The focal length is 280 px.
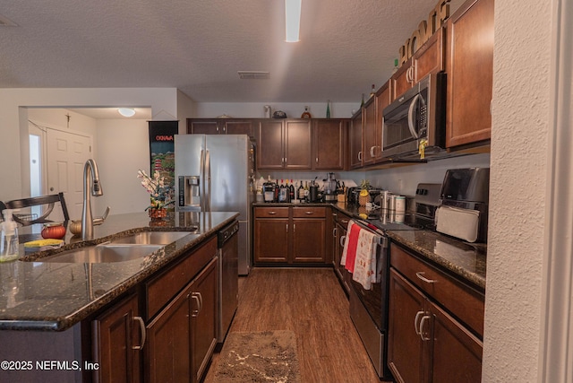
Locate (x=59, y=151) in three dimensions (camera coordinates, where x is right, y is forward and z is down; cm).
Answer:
(-390, 488, -69)

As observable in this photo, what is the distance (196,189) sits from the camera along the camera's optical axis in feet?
11.7

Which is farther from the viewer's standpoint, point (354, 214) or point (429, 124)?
point (354, 214)

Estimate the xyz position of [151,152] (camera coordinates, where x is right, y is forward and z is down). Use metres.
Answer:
(-1.82, 3.84, -0.53)

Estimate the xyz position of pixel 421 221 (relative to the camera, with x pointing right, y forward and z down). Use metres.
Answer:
(1.02, 2.15, 0.23)

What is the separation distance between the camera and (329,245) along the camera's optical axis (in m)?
3.88

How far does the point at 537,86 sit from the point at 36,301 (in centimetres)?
116

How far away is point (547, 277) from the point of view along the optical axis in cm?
47

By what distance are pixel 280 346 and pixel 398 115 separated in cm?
192

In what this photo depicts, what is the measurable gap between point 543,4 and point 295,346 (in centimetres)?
219

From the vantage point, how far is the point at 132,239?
1711 millimetres

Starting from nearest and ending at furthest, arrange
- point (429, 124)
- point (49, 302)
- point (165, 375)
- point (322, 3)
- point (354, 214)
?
point (49, 302), point (165, 375), point (429, 124), point (322, 3), point (354, 214)

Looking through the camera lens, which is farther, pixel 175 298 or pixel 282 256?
pixel 282 256

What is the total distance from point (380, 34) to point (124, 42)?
88.5 inches

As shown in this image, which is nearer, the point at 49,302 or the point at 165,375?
the point at 49,302

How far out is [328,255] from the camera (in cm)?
389

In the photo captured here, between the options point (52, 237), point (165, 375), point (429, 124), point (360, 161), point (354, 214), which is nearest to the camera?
point (165, 375)

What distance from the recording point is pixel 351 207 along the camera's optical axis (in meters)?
3.35

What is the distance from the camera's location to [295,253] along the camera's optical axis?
391 cm

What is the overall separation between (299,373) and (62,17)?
308cm

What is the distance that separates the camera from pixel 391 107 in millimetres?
2195

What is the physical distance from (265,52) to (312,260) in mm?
2630

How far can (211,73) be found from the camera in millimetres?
3219
